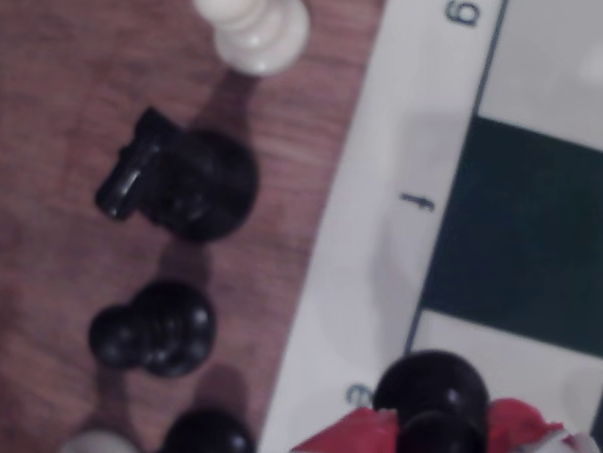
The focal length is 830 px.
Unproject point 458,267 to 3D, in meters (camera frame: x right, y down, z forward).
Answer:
(0.029, 0.007, 0.150)

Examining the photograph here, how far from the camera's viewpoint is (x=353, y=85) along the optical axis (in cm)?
15.8

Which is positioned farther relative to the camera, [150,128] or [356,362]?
[356,362]

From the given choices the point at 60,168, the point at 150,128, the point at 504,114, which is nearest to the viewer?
the point at 150,128

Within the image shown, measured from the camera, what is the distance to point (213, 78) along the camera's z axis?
0.165 meters

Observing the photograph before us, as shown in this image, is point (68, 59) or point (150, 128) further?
point (68, 59)

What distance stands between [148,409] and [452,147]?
0.080 m

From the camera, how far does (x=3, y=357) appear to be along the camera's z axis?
0.563 feet

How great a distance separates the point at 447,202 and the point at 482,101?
0.020m

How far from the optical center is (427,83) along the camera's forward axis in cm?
15.4

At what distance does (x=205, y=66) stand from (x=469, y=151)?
0.056 meters

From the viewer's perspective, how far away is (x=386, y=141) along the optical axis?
15.5 centimetres

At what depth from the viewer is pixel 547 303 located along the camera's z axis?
0.480 feet

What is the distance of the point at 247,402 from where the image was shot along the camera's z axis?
0.520 feet

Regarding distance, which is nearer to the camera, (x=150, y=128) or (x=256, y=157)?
(x=150, y=128)

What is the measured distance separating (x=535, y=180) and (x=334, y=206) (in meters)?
0.038

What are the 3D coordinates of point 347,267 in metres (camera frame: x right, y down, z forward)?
(0.009, 0.008, 0.155)

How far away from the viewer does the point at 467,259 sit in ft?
0.492

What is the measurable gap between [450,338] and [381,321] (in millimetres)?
13

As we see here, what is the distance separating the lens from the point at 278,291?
0.159 meters

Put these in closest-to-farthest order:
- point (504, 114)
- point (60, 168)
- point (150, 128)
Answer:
1. point (150, 128)
2. point (504, 114)
3. point (60, 168)

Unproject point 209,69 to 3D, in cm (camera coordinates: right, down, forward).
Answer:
(-1.9, -3.2, 16.5)
